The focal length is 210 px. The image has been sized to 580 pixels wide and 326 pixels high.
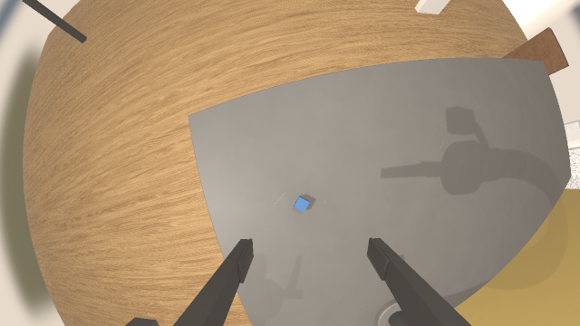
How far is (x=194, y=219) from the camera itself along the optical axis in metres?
1.23

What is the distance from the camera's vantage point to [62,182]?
1.28 meters

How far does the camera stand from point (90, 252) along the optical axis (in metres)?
1.22

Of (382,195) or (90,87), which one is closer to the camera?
(382,195)

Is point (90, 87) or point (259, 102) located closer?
point (259, 102)

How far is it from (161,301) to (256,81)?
184.2cm

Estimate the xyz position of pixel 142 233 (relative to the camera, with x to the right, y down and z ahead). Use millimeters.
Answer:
(-1112, 530, 1224)

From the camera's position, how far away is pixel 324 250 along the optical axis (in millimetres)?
364

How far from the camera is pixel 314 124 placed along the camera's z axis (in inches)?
15.09

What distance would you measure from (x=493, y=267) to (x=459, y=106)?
1.604 feet

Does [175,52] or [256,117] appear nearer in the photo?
[256,117]

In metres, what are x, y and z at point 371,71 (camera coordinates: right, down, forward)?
(0.174, -0.197, 0.390)

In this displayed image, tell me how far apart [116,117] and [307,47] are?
1.66m

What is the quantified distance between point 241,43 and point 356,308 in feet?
5.27

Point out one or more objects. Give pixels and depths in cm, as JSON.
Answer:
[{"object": "block", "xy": [301, 204], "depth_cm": 35.2}]

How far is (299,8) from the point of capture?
1333mm

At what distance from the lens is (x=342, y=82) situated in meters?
0.39

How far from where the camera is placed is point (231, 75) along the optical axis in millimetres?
1295
